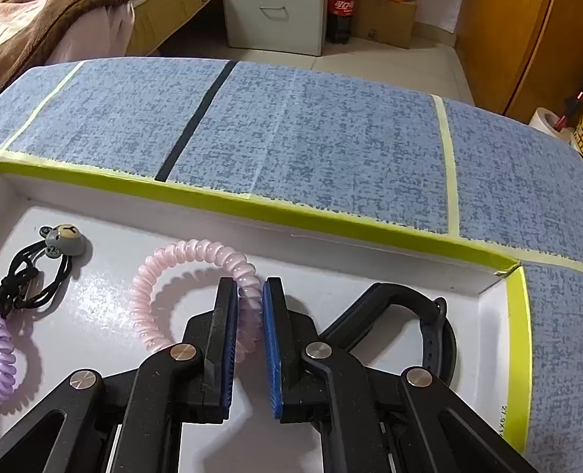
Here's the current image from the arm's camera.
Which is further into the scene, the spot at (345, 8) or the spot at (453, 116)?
spot at (345, 8)
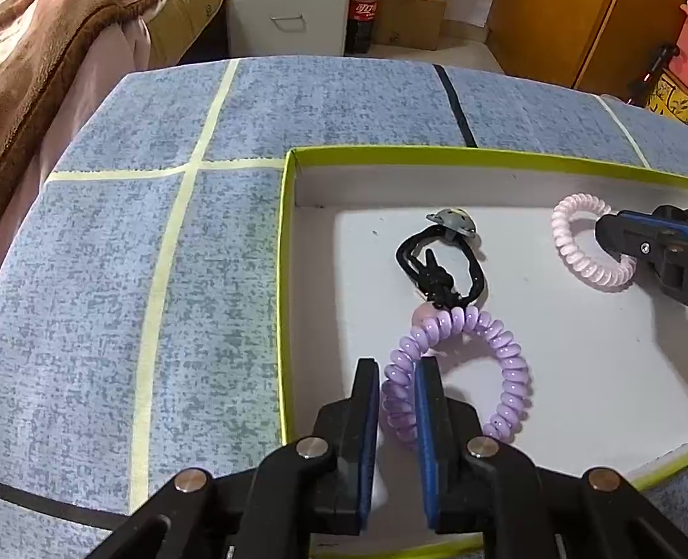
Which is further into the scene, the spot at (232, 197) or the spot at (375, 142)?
spot at (375, 142)
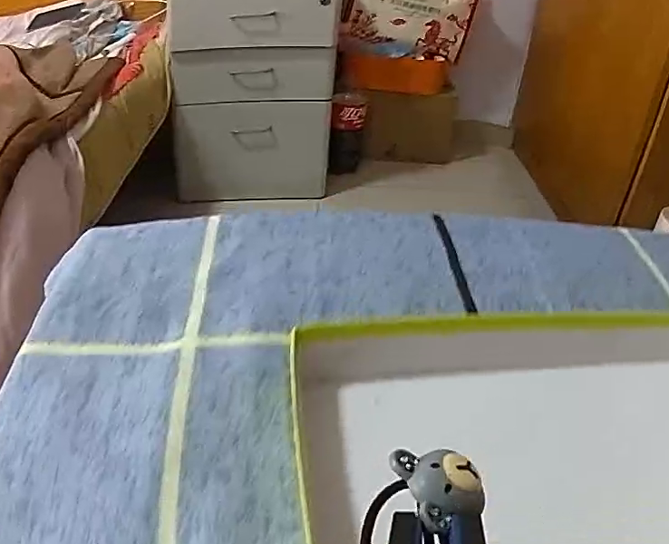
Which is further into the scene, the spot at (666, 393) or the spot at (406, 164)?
spot at (406, 164)
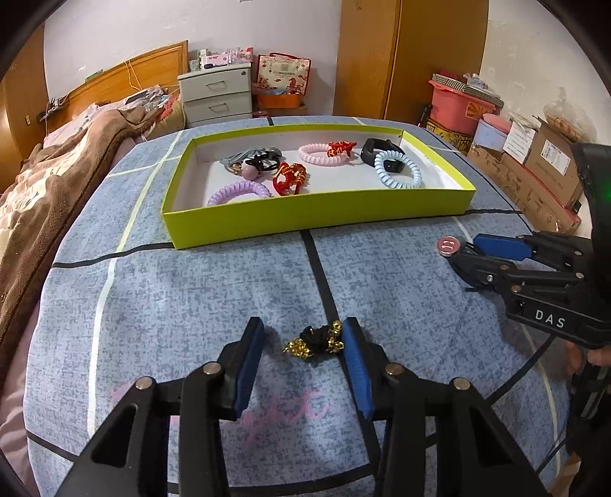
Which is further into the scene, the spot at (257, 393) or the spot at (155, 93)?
spot at (155, 93)
